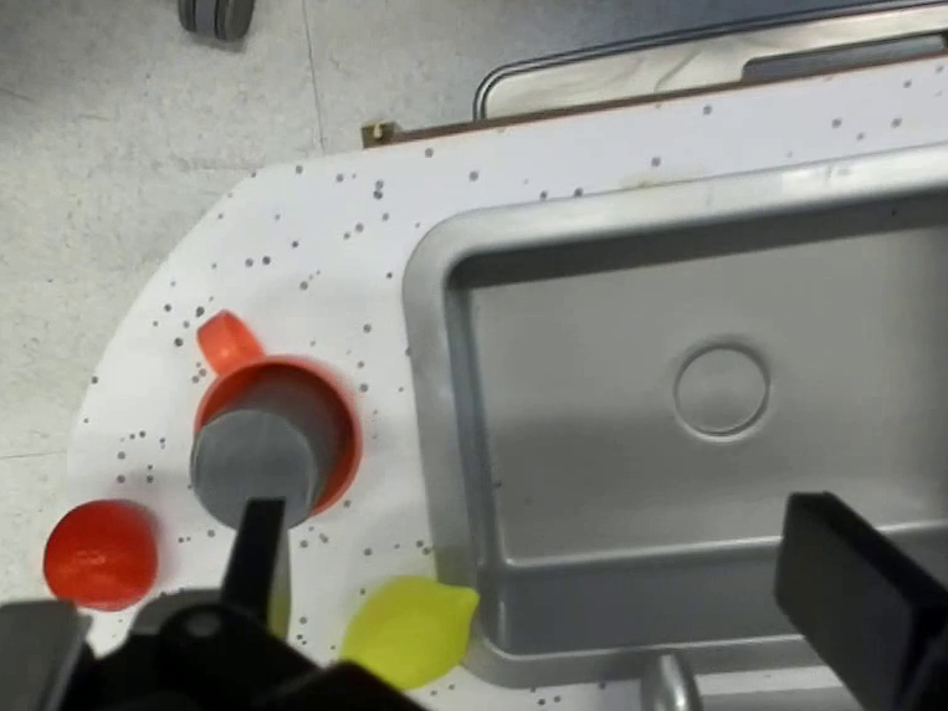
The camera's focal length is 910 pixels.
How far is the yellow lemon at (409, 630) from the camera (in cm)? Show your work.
True size ~ 4.3 cm
Opposite edges: (355, 612), (466, 649)
Apparent size = sqrt((466 - 355)**2 + (649 - 612)**2) = 117 px
Depth = focal length * true size / apparent size = 910 * 4.3 / 117 = 33.4 cm
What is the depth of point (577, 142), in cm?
30.4
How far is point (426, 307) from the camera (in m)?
0.325
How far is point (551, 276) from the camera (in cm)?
39.3
